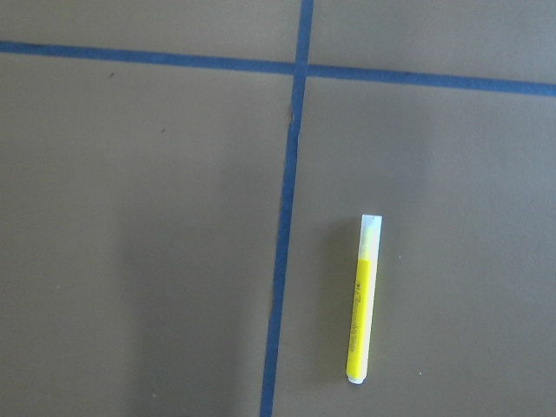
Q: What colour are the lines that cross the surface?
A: The lines that cross the surface are blue.
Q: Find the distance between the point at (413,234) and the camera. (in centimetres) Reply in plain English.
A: Roughly 32.7 cm from the viewpoint.
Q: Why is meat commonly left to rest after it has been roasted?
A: Resting allows the juices to settle within the meat, so that less is lost when it is carved.
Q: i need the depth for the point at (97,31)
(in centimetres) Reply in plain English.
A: That's 34.0 cm.
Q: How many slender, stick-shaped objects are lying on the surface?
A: One object
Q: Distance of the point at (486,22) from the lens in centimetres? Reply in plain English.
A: About 32.7 cm from the camera.
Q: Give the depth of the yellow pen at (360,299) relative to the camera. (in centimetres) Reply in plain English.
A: Somewhere near 31.7 cm.
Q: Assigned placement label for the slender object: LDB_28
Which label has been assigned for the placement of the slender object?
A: The assigned placement label is LDB_28.
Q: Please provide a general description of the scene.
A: The photo shows a plain grey-brown surface viewed from above, crossed by blue lines that meet near the top. A slender yellow stick-shaped object with whitish ends lies to the right of the long line running down the image. The rest of the surface is empty apart from soft shadows.
